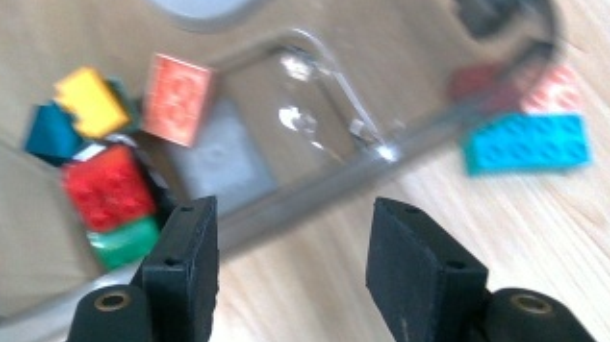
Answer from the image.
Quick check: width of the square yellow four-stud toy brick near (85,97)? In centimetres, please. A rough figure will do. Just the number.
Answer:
2
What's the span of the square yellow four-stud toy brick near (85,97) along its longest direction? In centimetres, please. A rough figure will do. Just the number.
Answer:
3
